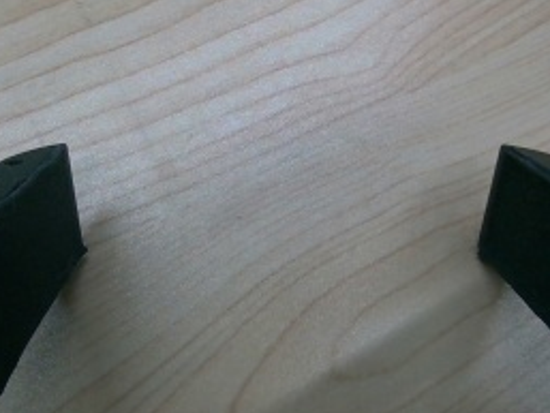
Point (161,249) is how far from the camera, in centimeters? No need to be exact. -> 10 centimeters
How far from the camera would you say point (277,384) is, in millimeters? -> 94 millimeters
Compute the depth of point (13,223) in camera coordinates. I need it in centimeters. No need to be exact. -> 7 centimeters
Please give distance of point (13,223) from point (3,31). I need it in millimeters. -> 76 millimeters
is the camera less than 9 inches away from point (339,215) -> yes
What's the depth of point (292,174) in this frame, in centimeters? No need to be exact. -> 11 centimeters
